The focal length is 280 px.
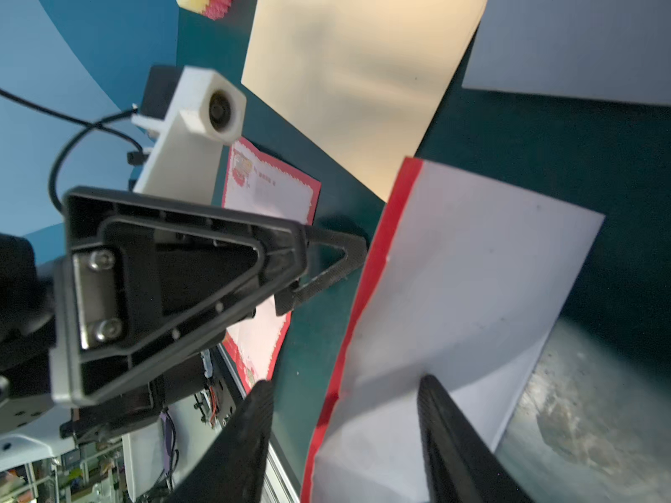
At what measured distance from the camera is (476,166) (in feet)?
0.429

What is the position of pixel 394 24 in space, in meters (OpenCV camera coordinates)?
(0.033, -0.118, 0.151)

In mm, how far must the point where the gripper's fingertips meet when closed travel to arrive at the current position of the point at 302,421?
189

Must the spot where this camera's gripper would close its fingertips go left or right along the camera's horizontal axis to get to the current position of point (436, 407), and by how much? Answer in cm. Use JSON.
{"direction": "right", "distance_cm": 2.9}

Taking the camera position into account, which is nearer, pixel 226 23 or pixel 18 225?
pixel 226 23

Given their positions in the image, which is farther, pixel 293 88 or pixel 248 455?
pixel 293 88

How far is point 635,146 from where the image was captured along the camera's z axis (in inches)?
3.69

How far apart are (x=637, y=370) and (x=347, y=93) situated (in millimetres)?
185

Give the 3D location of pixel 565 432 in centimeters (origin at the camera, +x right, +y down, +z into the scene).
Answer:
(9.3, 6.8, 11.7)

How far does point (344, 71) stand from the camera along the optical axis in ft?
0.595

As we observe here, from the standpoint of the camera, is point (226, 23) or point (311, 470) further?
point (226, 23)

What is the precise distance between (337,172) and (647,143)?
148 mm

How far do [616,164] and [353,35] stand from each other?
0.497 ft

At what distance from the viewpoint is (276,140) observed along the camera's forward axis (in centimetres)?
24.7

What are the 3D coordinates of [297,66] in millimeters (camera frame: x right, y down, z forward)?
(-30, -136, 216)

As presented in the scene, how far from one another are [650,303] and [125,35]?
59.9 cm

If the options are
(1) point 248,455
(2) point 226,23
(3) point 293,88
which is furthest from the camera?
(2) point 226,23

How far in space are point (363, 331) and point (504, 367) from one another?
0.219ft

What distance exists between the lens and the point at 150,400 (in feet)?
1.121

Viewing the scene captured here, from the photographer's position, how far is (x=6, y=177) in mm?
416

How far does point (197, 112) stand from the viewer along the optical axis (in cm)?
14.1

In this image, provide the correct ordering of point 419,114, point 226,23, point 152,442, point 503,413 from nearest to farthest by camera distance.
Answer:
point 503,413 < point 419,114 < point 226,23 < point 152,442

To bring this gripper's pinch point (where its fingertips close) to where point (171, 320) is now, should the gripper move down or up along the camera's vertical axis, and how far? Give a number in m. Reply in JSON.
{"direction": "up", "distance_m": 0.019}

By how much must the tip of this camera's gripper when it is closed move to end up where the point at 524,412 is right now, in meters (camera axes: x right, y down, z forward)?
(0.082, 0.020, 0.029)

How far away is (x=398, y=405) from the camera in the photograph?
0.308 ft

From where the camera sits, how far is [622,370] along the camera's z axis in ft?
0.338
